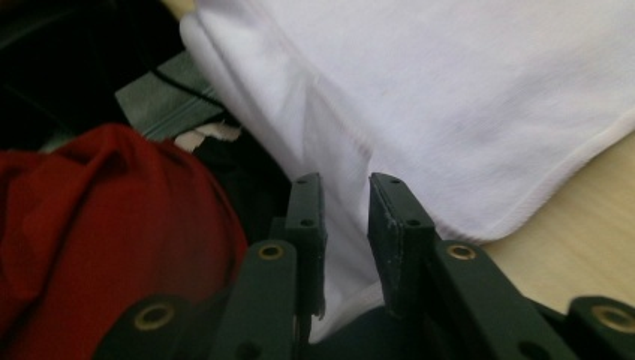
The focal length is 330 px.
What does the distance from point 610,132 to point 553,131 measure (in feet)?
0.079

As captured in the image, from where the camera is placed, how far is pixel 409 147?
18.5 cm

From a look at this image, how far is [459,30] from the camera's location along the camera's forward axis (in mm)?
231

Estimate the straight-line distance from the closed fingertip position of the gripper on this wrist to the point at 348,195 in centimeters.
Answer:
6.4

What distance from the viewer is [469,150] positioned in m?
0.178

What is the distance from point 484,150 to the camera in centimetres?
17.7

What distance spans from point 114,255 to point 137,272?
0.077 ft

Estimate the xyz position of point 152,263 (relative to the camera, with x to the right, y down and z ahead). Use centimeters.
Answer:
(-10.0, 5.1, 19.6)

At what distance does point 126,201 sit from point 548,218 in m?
0.264

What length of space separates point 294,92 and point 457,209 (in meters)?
0.127

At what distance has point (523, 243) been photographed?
153 mm

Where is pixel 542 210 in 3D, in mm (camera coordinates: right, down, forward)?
(111, 15, 159)

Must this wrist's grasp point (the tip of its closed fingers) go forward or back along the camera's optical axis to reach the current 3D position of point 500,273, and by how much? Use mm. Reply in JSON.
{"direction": "back", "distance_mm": 50}

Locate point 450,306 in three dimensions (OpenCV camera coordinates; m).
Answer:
(0.025, 0.024, 0.060)

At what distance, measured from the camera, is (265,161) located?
0.973 ft

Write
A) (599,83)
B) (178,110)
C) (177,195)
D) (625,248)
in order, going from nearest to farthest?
(625,248) < (599,83) < (177,195) < (178,110)

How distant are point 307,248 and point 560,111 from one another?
0.608 ft

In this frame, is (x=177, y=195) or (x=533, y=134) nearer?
(x=533, y=134)

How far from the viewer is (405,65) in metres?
0.223

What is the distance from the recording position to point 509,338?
0.048 metres

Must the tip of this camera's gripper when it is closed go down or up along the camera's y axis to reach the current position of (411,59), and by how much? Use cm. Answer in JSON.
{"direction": "up", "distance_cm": 9.0}

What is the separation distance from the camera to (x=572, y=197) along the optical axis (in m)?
0.158

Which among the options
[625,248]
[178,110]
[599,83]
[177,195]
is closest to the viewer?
[625,248]

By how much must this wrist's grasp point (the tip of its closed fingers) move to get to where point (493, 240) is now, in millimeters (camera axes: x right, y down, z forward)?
(74, 22, 39)

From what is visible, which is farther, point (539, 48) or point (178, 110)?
point (178, 110)

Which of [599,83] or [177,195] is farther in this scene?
[177,195]

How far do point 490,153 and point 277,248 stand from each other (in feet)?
0.492
